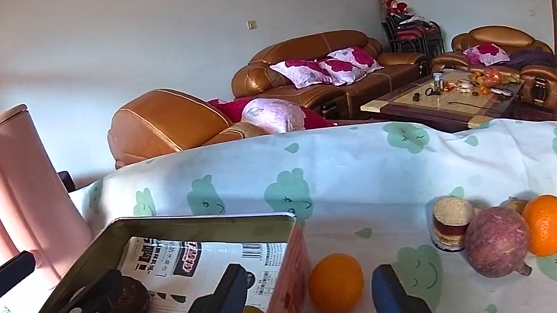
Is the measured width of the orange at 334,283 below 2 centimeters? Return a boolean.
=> false
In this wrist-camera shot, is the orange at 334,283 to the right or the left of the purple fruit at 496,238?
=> left
